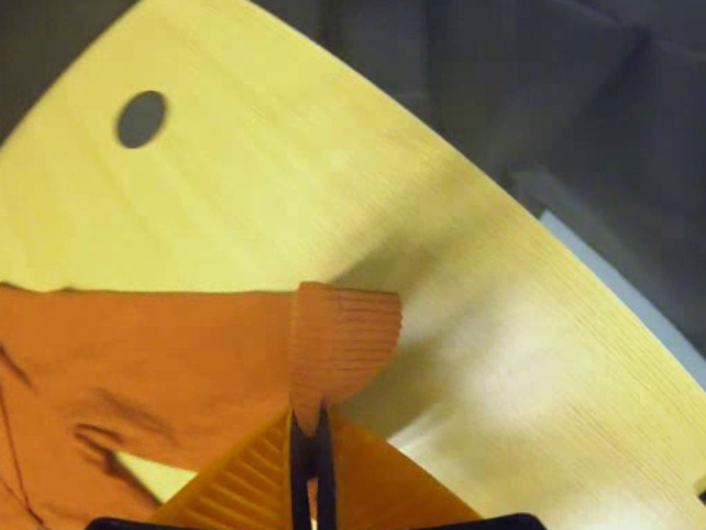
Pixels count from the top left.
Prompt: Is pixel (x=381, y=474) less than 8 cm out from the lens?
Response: No.

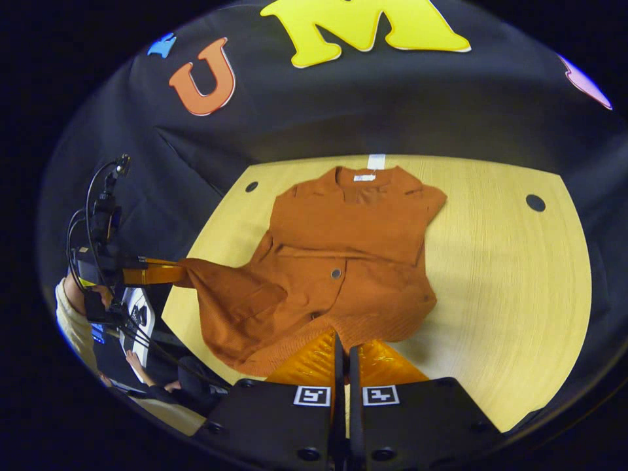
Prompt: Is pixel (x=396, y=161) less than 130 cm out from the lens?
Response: Yes.

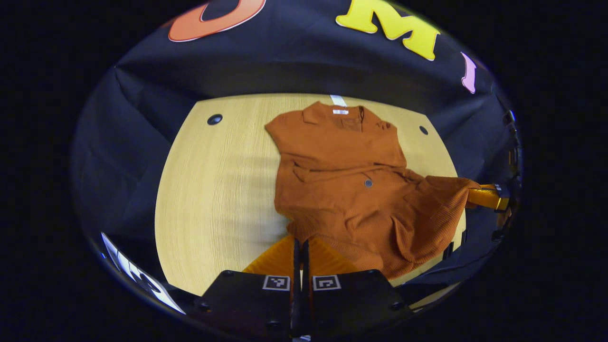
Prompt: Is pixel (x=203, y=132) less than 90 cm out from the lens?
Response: Yes.

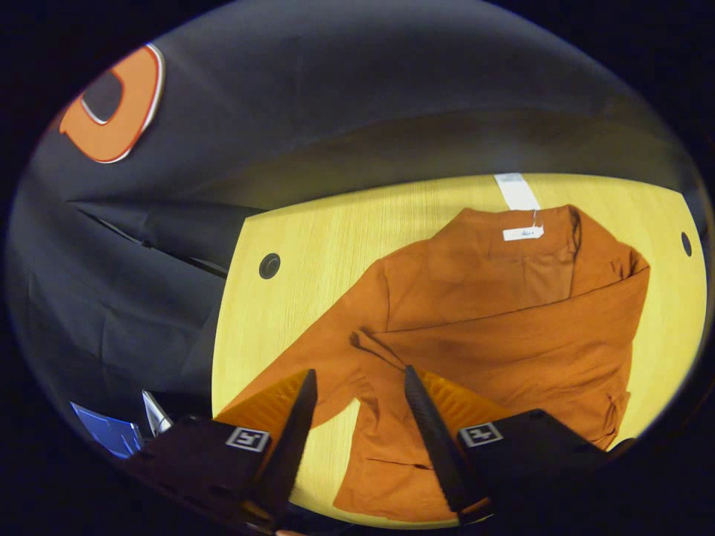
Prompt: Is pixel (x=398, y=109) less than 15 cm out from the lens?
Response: No.

